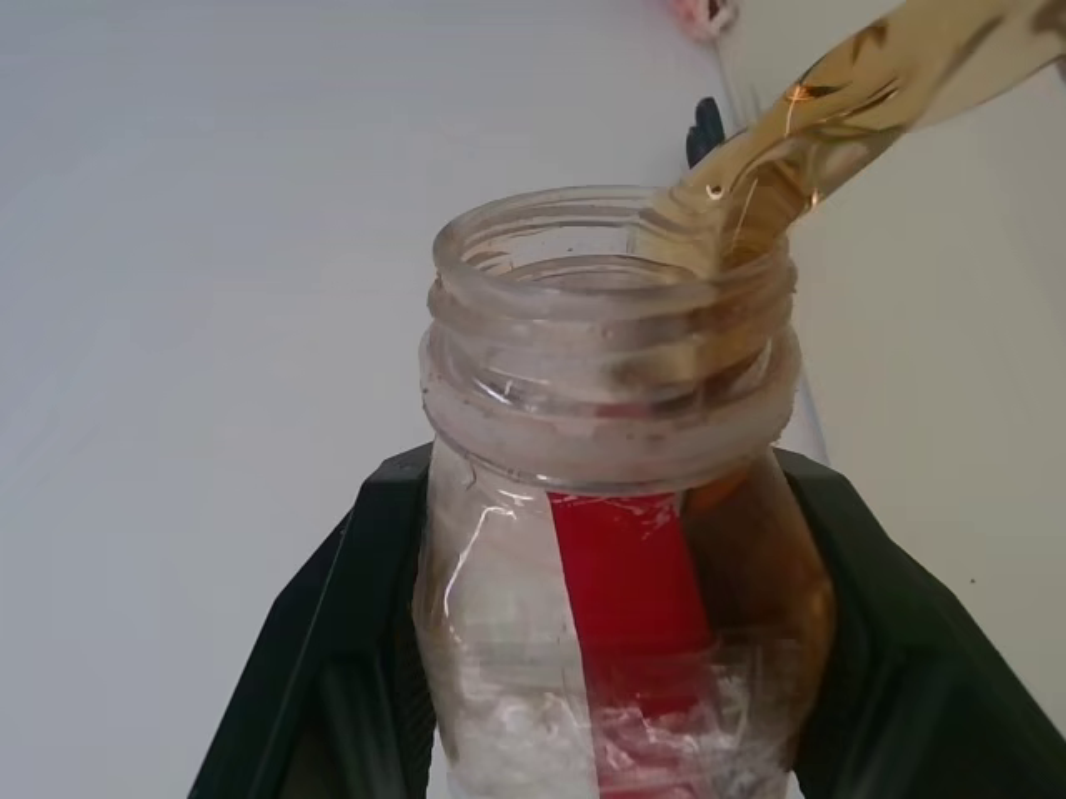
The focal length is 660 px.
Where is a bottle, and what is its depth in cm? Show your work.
Position in the image: (617, 523)
Opposite edges: (428, 492), (790, 492)
Size in the image = 790 - 428 = 362 px
True size ~ 3.8 cm
Depth = focal length * true size / size in the image = 660 * 3.8 / 362 = 6.9 cm
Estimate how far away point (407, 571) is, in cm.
6.8
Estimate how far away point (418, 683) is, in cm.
6.9
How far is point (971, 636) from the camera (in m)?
0.06
